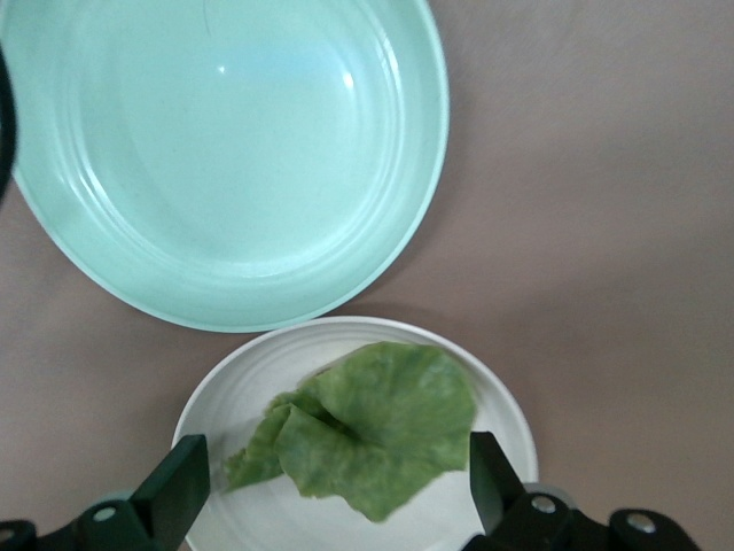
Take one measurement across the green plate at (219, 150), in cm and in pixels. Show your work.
Actual size ≈ 19.3 cm
Edges: (15, 166), (442, 166)
Size in pixels = 442 - 15 = 427 px
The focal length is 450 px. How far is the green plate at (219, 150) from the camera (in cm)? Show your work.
Distance = focal length × actual size / size in pixels = 450 × 19.3 / 427 = 20.3 cm
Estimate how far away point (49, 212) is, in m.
0.205
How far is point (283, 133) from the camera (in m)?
0.205
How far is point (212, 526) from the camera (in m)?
0.250
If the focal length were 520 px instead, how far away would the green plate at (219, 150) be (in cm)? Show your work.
Distance = focal length × actual size / size in pixels = 520 × 19.3 / 427 = 23.5 cm
